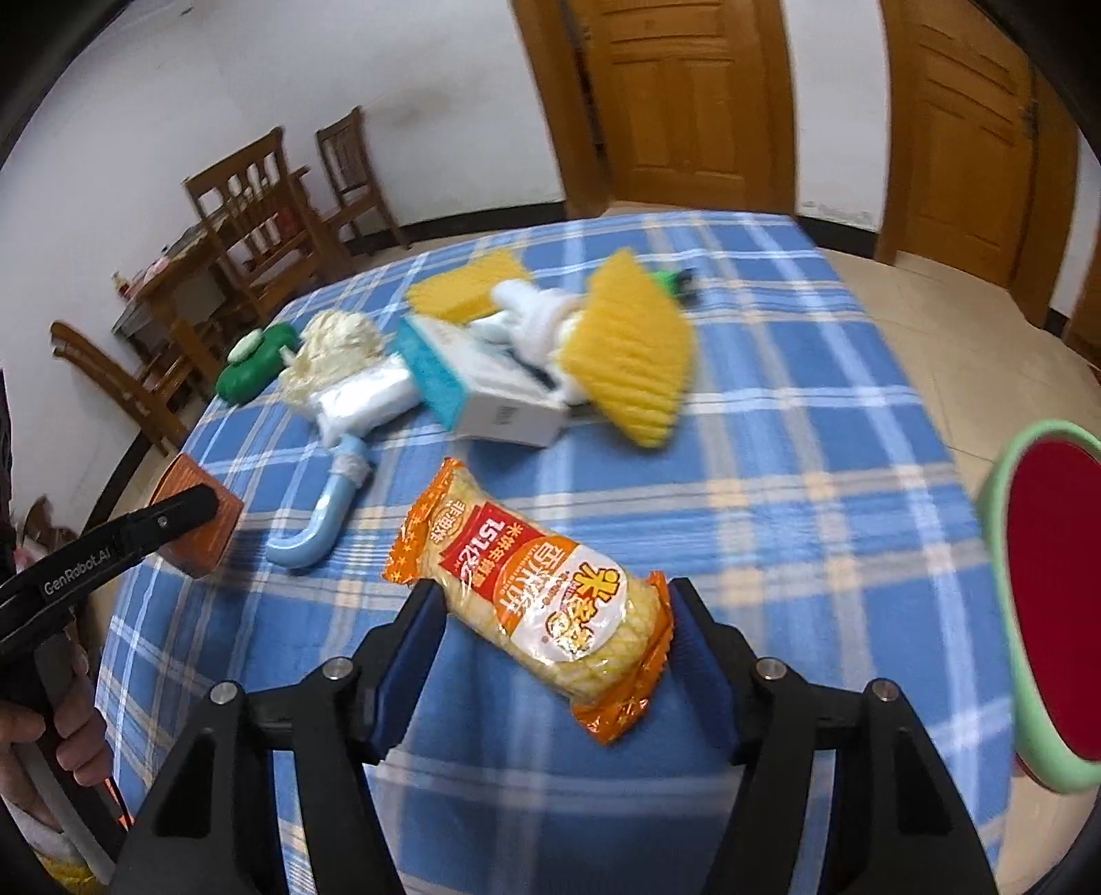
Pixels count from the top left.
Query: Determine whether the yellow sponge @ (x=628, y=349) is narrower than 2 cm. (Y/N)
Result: N
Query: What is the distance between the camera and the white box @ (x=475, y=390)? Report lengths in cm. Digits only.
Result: 14.2
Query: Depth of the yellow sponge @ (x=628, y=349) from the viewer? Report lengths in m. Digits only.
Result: 0.151
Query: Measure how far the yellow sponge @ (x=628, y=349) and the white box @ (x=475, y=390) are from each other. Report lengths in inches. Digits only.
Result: 2.3
